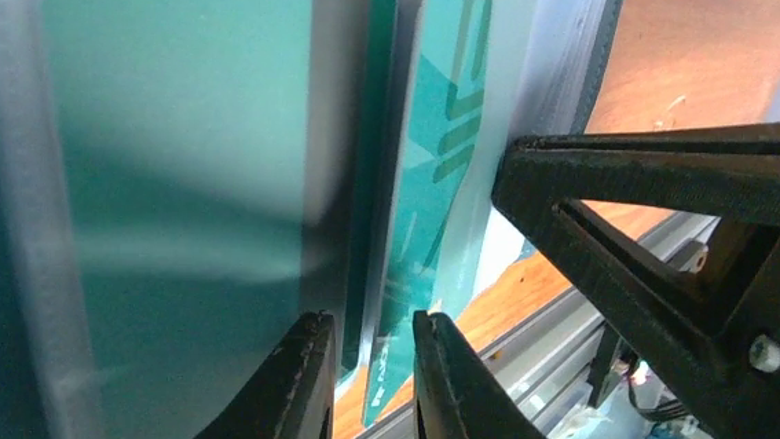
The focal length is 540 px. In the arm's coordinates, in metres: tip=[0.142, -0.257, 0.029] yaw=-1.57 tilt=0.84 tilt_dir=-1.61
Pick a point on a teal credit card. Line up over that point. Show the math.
Teal credit card: at (215, 108)
Where the gripper would land: (312, 297)
Gap right in the image ≈ -0.016 m
Gap up in the image ≈ 0.046 m
Image right, in the arm's axes = (cos(yaw), sin(yaw)) = (cos(-1.57), sin(-1.57)) = (0.001, -1.000)
Image up, in the arm's axes = (-sin(yaw), cos(yaw)) = (1.000, 0.001)
Move = gap right × image right + gap up × image up = -0.016 × (0.001, -1.000) + 0.046 × (1.000, 0.001) = (0.046, 0.016) m
New position = tip + move = (0.142, -0.257) + (0.046, 0.016) = (0.188, -0.241) m
Length of the move = √(0.046² + 0.016²) = 0.049 m
Already lined up (within 0.02 m)? 0.049 ≥ 0.02, so no
